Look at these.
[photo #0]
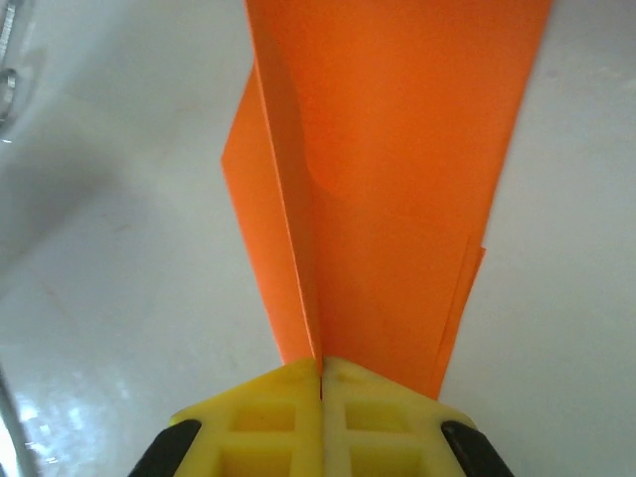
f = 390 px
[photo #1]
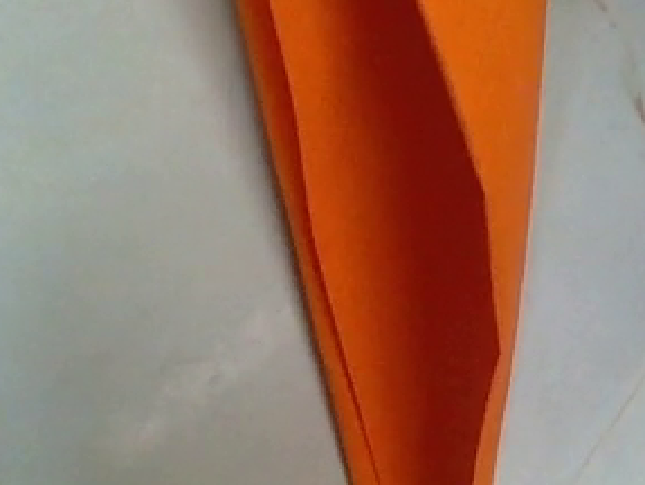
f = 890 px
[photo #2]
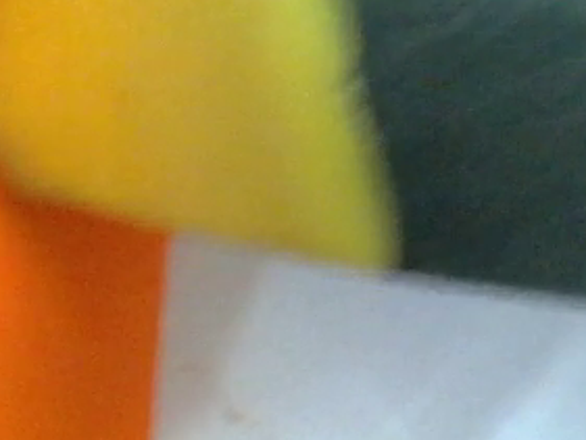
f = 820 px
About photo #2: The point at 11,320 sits 76 millimeters from the camera.
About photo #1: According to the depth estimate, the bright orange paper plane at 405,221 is 78 millimeters from the camera.
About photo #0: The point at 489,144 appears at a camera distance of 101 millimeters.
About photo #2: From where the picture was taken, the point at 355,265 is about 49 millimeters away.
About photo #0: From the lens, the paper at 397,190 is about 110 millimeters away.
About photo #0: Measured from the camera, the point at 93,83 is 207 millimeters away.
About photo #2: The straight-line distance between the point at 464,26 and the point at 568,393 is 131 millimeters.
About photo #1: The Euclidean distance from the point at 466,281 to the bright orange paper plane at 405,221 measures 9 millimeters.
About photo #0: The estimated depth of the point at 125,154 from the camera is 182 millimeters.
